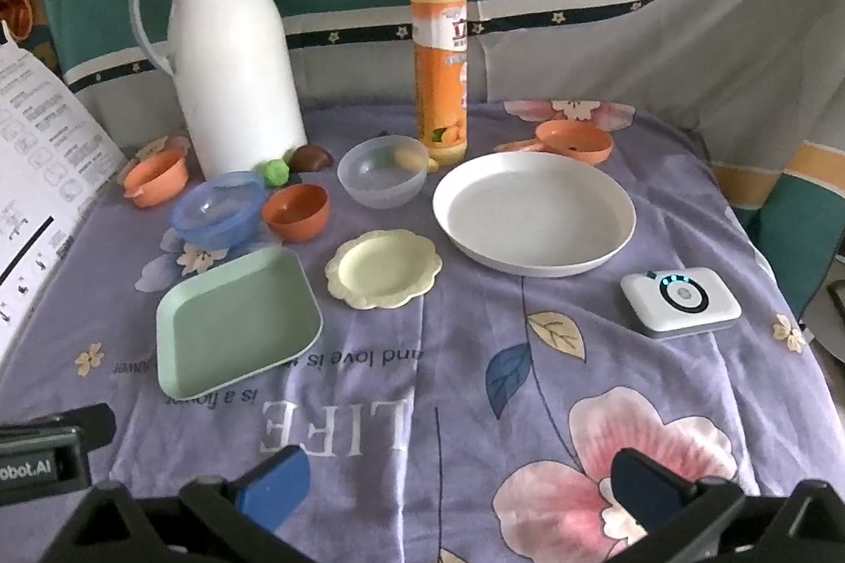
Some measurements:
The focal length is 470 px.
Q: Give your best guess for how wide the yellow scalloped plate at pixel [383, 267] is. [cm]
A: 10.0
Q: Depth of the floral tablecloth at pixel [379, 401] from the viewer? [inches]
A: 12.3
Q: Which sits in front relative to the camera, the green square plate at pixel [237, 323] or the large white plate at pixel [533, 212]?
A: green square plate
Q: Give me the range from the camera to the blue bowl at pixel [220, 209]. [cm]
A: 44.4
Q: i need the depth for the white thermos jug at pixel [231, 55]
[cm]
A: 39.1
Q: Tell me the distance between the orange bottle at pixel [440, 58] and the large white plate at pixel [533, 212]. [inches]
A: 7.2
